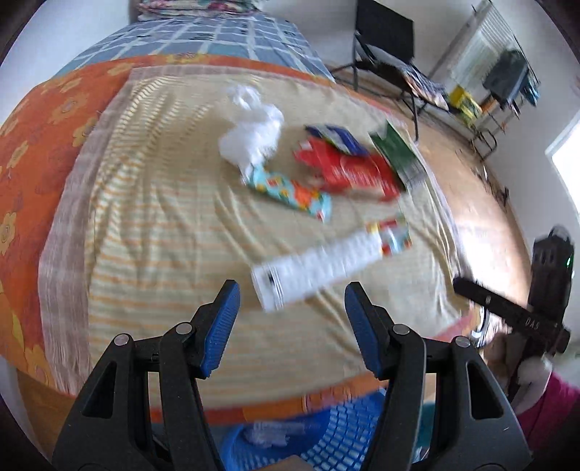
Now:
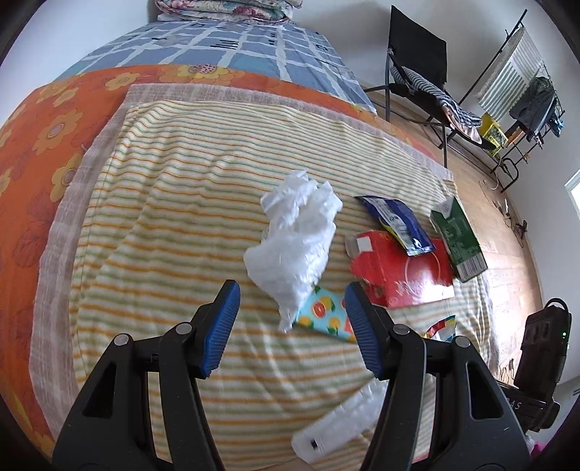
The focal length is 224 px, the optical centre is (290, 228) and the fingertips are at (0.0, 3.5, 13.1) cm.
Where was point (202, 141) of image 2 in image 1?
[190, 97]
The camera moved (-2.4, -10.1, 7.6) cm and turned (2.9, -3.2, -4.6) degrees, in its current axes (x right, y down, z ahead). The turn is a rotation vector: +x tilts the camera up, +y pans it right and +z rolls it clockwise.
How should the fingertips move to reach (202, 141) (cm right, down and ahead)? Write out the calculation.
In image 1: (190, 97)
Lens distortion: too large to triangulate
Depth ~ 21.5 cm
Right of the camera ~ -9.6 cm
Down from the camera ~ -9.5 cm
Offset = (right, down, depth) - fingertips = (-9.6, -9.5, 21.5) - (0.0, 3.5, 13.1) = (-9.6, -13.0, 8.4) cm
Between the fingers? no
